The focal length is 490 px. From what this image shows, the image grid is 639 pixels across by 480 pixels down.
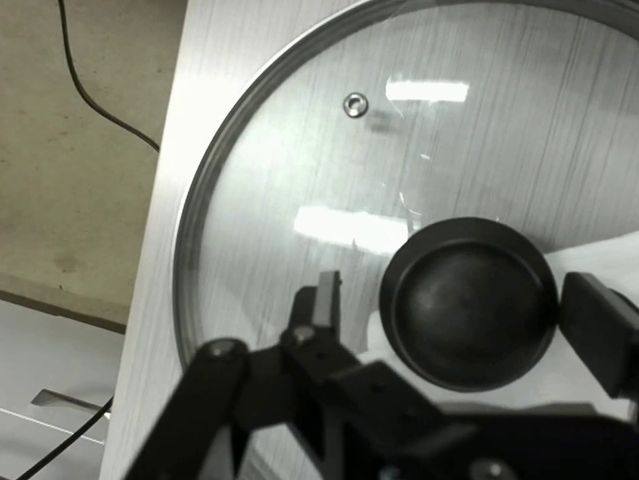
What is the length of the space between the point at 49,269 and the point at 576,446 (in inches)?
55.53

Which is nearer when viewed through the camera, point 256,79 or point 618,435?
point 618,435

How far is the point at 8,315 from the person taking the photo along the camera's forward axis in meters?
1.124

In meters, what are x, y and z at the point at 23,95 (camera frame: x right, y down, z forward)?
(-0.729, -0.358, 1.275)

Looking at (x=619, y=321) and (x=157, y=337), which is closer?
(x=619, y=321)

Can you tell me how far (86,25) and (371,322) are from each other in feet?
4.219

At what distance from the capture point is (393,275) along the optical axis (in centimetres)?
16.6

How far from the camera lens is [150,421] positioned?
0.246 meters

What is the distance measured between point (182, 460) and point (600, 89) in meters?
0.189

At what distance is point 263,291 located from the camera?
0.226 meters

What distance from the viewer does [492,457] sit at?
74 mm

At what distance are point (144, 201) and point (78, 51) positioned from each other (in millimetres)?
394

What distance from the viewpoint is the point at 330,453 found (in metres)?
0.103

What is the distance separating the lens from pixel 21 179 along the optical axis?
50.98 inches

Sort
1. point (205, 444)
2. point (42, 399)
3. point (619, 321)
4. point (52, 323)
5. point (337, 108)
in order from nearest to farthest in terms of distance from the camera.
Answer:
point (205, 444) → point (619, 321) → point (337, 108) → point (42, 399) → point (52, 323)

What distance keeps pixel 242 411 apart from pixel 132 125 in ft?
4.020

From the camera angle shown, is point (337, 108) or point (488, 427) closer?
point (488, 427)

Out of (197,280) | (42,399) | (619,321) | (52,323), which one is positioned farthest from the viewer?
(52,323)

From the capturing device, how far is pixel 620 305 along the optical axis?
0.430 ft

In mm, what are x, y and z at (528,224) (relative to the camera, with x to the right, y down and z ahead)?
(85, -6, 192)

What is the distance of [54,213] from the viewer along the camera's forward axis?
1.281m

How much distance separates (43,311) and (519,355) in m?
1.329

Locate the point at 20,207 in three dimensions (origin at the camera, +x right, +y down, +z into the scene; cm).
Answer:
(-75.1, -8.3, 130.1)
